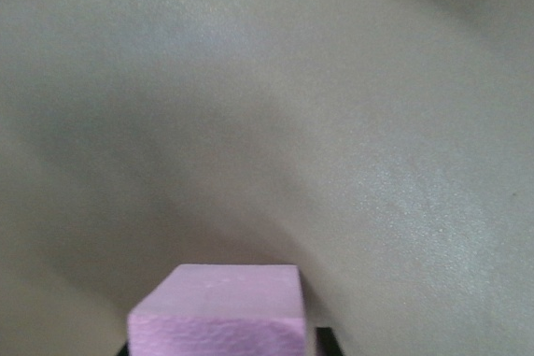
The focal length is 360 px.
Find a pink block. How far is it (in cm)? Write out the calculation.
Position in the image: (217, 336)
Opposite edges: (129, 347), (304, 347)
Apparent size = 304 - 129 = 175 px
Real size ≈ 5.7 cm
Depth = focal length · real size / apparent size = 360 · 5.7 / 175 = 11.7 cm
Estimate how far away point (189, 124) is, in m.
0.171
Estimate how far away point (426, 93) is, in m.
0.159
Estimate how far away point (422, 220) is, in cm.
16.7
